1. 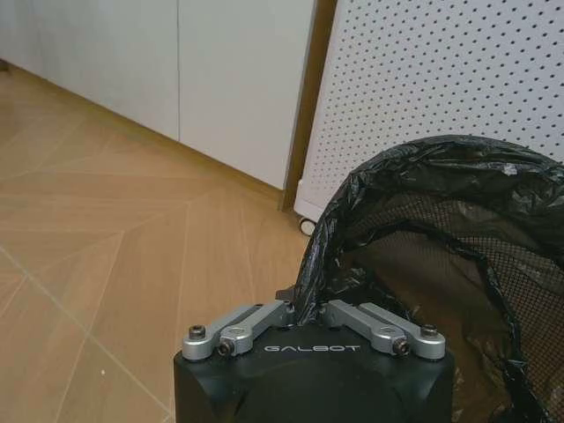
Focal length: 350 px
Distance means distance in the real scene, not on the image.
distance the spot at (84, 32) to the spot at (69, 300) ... 0.963 meters
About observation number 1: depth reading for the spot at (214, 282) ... 0.696 meters
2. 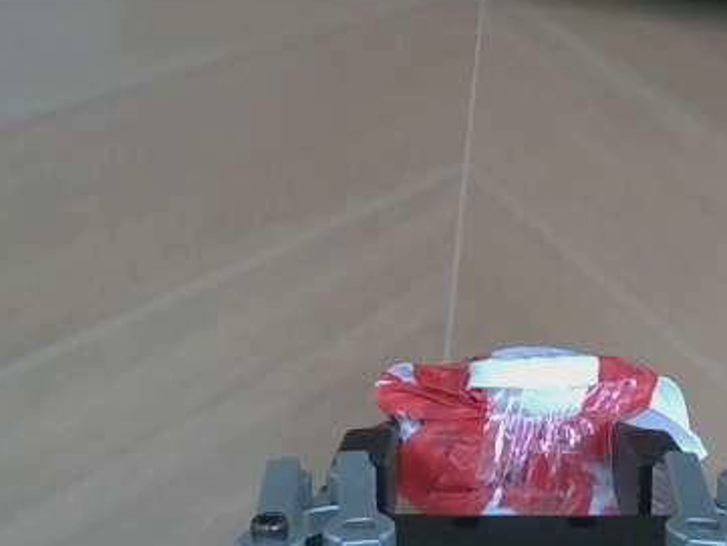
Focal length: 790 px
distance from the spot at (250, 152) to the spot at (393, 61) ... 0.105 meters
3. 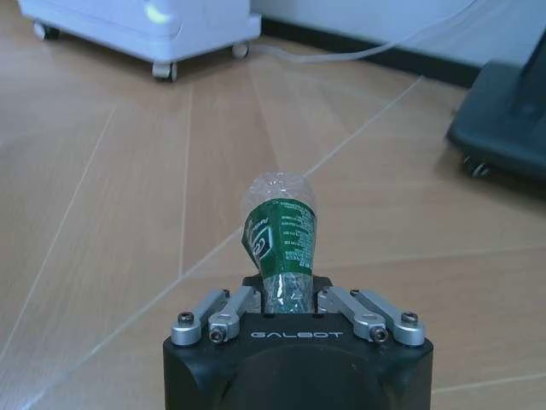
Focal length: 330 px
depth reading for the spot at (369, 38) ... 0.878 meters
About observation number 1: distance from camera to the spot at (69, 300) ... 0.611 meters
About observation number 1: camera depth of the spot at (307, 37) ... 0.709 meters
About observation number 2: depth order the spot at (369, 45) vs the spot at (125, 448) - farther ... the spot at (369, 45)
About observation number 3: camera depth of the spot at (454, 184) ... 0.495 meters
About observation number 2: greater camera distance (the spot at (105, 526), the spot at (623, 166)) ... the spot at (623, 166)
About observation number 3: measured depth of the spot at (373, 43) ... 0.874 meters
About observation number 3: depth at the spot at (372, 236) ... 0.406 meters
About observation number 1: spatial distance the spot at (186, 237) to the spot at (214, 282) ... 0.159 meters
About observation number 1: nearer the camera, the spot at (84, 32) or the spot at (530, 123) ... the spot at (530, 123)
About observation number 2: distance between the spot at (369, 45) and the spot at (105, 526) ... 0.281 meters
